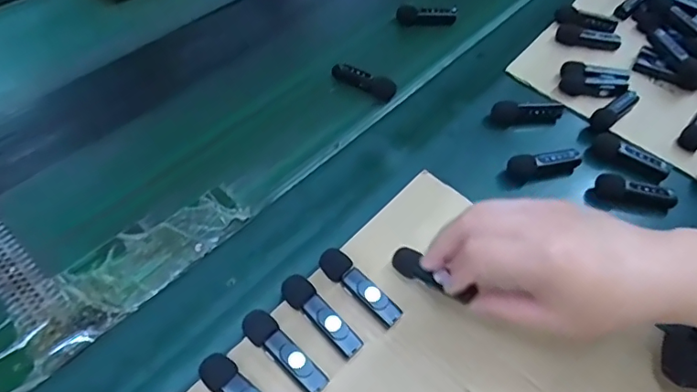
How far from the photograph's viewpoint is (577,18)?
0.551 metres

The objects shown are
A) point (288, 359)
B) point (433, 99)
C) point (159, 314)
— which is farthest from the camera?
point (433, 99)

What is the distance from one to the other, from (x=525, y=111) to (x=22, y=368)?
0.430 m

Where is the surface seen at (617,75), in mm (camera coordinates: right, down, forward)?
(260, -116, 494)

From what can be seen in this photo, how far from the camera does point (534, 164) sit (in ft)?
1.387

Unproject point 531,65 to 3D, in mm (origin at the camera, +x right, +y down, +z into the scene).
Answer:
(182, -130, 508)

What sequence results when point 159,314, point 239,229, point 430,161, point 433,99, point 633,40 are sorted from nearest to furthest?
1. point 159,314
2. point 239,229
3. point 430,161
4. point 433,99
5. point 633,40

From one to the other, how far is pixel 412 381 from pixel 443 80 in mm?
295

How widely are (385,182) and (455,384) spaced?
15.8cm

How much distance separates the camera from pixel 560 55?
0.529 metres

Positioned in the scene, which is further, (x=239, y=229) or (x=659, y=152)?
(x=659, y=152)

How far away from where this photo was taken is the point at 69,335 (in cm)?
33.7

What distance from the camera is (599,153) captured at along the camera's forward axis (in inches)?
17.83

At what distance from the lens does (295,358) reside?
1.028ft

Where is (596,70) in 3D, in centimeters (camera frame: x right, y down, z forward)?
(23.8, -12.0, 49.0)

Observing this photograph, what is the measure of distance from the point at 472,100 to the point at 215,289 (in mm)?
291

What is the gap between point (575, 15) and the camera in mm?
551

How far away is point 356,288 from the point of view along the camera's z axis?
0.346 m

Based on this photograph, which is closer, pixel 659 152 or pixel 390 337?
pixel 390 337

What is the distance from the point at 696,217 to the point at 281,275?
1.123 ft

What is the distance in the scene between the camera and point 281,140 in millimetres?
469

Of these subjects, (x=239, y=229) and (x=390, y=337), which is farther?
(x=239, y=229)

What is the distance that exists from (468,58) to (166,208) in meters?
0.322
